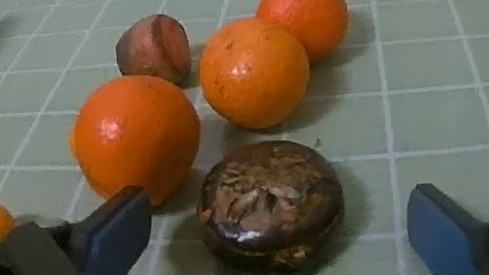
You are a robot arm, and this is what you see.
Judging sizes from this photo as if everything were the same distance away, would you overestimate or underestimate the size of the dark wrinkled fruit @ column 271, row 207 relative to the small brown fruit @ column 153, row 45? Overestimate.
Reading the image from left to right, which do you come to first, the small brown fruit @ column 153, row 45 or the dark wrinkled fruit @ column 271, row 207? The small brown fruit.
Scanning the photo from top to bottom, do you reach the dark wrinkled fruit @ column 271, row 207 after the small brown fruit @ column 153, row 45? Yes.
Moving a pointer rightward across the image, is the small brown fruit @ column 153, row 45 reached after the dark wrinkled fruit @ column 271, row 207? No.
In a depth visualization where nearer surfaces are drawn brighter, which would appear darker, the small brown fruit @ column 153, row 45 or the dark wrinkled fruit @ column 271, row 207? The small brown fruit.
